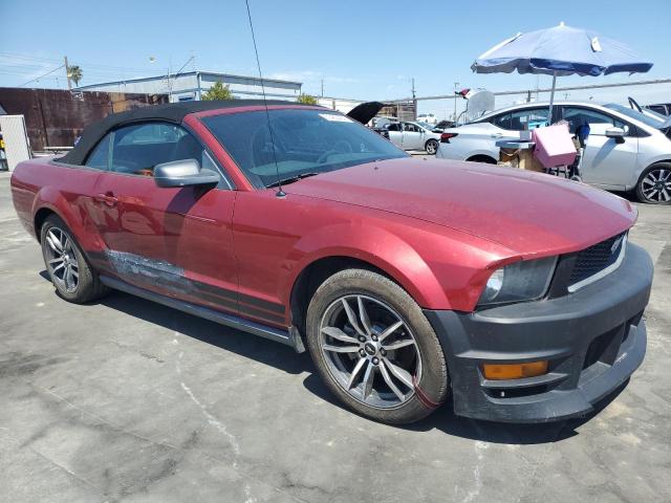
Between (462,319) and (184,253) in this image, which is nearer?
(462,319)

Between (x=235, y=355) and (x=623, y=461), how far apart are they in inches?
85.0

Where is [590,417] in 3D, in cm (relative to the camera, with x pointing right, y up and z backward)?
(122, -79, -250)

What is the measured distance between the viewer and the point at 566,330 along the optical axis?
2051 mm

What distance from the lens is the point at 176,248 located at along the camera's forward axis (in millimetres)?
3145

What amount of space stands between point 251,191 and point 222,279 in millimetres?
541

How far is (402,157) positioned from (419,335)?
5.67 ft

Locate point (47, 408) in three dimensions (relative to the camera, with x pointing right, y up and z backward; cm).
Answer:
(-153, -83, -278)

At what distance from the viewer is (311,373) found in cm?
305

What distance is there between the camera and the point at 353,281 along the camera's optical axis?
7.76 ft

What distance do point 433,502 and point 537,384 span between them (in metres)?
0.62

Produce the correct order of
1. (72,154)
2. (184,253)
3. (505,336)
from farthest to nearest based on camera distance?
(72,154), (184,253), (505,336)

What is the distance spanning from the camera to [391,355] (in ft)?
7.99

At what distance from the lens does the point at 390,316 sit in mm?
2426

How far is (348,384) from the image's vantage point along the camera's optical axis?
2584mm

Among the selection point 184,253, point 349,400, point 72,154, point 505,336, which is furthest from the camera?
point 72,154

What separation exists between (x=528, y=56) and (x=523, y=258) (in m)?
5.89

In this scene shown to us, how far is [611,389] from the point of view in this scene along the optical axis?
2.25 metres

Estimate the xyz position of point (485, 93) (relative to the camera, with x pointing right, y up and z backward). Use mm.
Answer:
(2654, 2784, -9234)

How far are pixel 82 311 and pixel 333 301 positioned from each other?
265 centimetres

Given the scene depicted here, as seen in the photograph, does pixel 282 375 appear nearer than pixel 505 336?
No

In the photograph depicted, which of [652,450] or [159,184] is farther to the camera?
[159,184]

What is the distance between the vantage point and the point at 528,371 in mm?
2113
